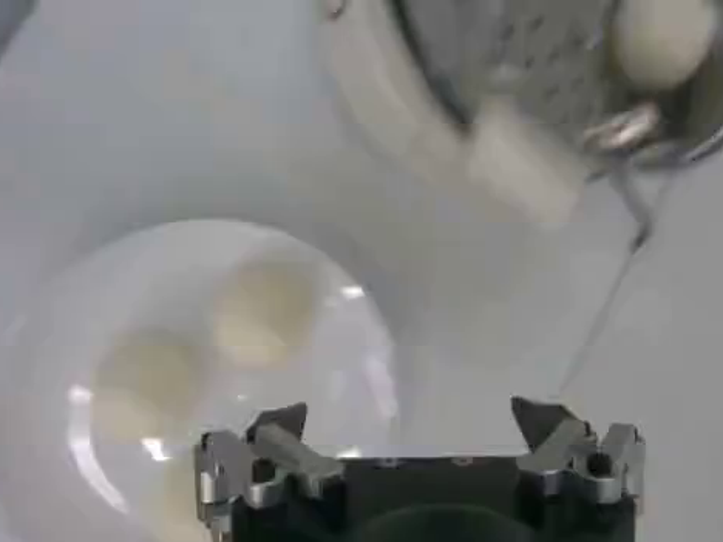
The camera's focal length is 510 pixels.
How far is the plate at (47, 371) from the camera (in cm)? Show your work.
Real size ≈ 29.7 cm
Edge pixels: (10, 510), (345, 272)
Size in pixels = √((345 − 10)² + (510 − 272)²) = 411 px
Distance = focal length × real size ÷ size in pixels = 510 × 29.7 ÷ 411 = 36.9 cm
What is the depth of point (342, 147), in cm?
43.9
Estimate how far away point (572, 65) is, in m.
0.357
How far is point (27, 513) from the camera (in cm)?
35.7
